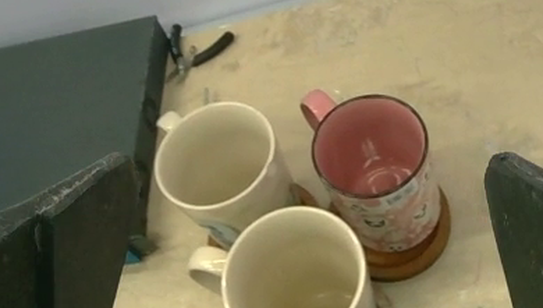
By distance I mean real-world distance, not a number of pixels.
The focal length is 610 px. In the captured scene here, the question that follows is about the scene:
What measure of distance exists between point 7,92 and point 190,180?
0.34m

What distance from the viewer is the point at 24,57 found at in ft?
2.42

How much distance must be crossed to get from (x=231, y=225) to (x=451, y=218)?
0.656 ft

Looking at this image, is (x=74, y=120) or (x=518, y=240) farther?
(x=74, y=120)

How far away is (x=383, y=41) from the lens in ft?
2.14

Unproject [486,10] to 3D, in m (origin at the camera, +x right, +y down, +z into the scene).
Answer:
(0.235, -0.156, 0.634)

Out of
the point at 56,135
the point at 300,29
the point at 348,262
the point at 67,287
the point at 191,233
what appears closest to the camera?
the point at 67,287

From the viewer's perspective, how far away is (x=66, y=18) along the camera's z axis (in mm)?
753

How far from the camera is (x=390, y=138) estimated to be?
0.48 m

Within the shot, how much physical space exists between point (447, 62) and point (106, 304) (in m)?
0.54

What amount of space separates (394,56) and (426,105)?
0.07m

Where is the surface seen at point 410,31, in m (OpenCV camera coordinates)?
(0.153, -0.135, 0.649)

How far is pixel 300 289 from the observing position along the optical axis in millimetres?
490

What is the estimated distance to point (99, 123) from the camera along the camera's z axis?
64.8 centimetres

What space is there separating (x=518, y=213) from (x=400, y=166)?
39.6 centimetres

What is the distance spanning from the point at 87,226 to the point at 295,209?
0.962ft

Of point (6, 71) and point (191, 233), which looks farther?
point (6, 71)

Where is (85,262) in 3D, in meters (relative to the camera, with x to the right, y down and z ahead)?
(-0.036, 0.021, 0.122)

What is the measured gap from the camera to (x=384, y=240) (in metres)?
0.49

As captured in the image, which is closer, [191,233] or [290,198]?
[290,198]

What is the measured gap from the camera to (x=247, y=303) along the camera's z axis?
416 millimetres

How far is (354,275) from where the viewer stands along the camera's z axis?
0.45 meters

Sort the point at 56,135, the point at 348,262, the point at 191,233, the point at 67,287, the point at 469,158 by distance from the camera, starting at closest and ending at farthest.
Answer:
the point at 67,287 < the point at 348,262 < the point at 469,158 < the point at 191,233 < the point at 56,135
